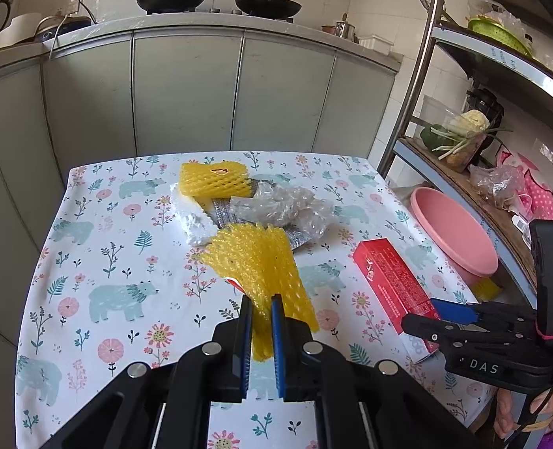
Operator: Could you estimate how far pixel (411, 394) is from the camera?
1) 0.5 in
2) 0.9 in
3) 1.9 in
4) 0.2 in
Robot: 3
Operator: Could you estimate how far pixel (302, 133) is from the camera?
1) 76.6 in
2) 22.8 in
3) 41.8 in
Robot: 3
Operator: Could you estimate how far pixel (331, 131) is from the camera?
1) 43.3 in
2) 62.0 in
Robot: 1
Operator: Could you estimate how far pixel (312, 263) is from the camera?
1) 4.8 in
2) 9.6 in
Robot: 2
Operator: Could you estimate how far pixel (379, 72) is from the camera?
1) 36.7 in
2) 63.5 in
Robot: 1
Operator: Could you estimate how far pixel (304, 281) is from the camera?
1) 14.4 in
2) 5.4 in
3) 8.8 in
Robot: 3
